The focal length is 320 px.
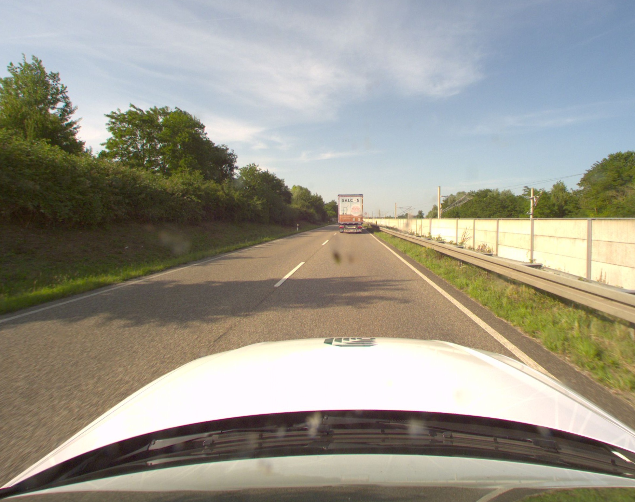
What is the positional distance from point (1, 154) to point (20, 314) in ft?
32.3

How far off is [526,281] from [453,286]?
1.96 meters

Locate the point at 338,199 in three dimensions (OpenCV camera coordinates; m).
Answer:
(2.23, -5.18, 31.59)

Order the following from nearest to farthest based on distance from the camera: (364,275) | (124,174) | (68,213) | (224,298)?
(224,298)
(364,275)
(68,213)
(124,174)

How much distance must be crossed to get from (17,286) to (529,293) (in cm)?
1145

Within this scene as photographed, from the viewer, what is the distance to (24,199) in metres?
11.9

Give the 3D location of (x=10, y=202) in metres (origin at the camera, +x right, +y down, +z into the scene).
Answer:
(-10.45, -1.71, 11.72)

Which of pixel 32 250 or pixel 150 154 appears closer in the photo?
pixel 32 250

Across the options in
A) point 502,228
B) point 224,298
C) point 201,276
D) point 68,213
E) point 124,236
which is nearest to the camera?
point 224,298

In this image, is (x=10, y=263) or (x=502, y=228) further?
(x=502, y=228)

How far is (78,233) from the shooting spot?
1369 cm

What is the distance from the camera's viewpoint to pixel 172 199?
21.6 m

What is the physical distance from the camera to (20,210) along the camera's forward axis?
11998mm

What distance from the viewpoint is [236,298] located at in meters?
6.55

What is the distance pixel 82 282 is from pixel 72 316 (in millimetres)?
2982

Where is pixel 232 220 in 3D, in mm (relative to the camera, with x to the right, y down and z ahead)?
(-8017, -2973, 30889)

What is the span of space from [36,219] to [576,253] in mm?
24552

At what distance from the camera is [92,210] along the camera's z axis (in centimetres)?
1382

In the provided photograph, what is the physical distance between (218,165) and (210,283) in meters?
49.1

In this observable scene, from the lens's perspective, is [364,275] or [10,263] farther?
[10,263]

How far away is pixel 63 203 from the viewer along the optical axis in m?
13.3

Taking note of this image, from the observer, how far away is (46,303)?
6.61 meters

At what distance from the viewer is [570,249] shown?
16184 millimetres
